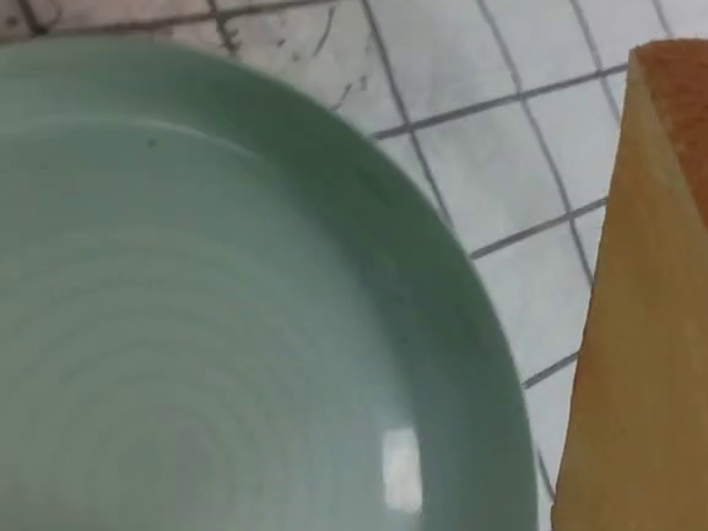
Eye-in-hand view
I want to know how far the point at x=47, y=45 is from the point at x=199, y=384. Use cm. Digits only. 7.8
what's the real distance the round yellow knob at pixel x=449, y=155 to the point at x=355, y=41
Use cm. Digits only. Not found
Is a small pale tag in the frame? No
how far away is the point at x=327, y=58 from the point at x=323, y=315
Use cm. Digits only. 7.6
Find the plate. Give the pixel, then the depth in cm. x=57, y=385, 22.6 cm
